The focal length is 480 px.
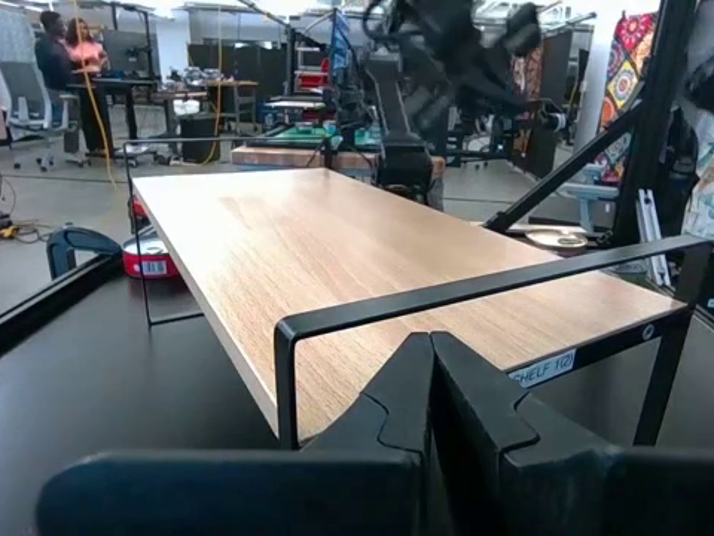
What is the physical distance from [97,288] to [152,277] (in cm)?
6.0

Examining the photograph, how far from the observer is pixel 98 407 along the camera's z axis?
386 millimetres

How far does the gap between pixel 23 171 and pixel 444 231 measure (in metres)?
6.06

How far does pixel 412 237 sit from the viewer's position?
0.31m

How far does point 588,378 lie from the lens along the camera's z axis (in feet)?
1.36

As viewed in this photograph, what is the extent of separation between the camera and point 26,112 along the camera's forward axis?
459.6 centimetres

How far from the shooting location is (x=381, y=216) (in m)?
0.35

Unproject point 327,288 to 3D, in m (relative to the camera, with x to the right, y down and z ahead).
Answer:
(-0.013, 0.009, 0.229)

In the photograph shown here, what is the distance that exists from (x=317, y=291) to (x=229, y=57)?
4.13 meters

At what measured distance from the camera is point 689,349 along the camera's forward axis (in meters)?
0.46

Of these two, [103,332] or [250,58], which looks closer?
[103,332]

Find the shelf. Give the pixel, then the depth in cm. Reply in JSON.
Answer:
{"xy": [359, 253], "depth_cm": 27.7}

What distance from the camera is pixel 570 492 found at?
41 millimetres

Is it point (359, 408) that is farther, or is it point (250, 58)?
point (250, 58)

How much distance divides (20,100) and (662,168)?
5.42 meters

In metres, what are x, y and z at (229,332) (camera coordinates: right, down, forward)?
(-0.046, 0.024, 0.180)

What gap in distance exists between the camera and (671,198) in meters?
0.69

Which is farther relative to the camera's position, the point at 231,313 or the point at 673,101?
the point at 673,101
